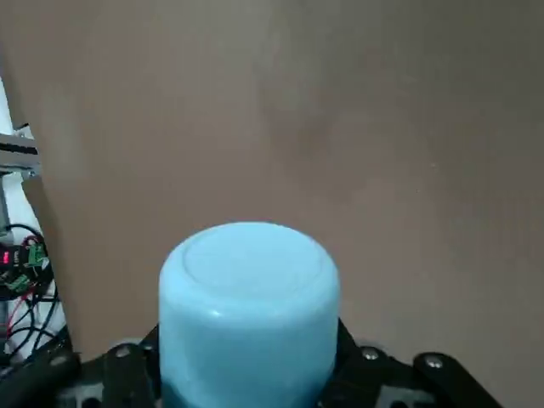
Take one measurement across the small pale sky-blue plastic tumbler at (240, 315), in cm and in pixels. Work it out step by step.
Physical size ≈ 5.8 cm
Opposite edges: (160, 315), (337, 315)
Size in pixels = 337 - 160 = 177 px
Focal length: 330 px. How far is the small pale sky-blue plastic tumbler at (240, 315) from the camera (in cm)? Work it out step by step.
Depth = focal length · physical size / size in pixels = 330 · 5.8 / 177 = 10.8 cm
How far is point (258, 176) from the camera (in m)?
0.396
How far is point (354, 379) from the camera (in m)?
0.087
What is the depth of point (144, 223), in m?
0.439
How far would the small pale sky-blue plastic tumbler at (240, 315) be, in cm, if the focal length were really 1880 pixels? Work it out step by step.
Depth = focal length · physical size / size in pixels = 1880 · 5.8 / 177 = 61.6 cm
